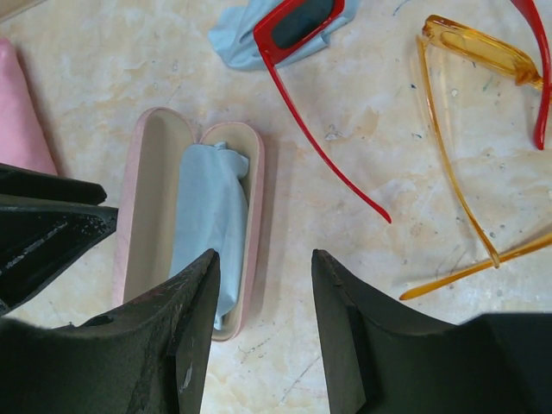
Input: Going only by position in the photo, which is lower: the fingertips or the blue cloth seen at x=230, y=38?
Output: The fingertips
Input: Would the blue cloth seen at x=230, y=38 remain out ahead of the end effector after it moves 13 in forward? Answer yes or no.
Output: No
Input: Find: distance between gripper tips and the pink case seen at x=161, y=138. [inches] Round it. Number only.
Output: 6
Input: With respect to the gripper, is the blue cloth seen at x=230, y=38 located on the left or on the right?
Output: left
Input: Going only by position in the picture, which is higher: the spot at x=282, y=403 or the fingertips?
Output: The fingertips
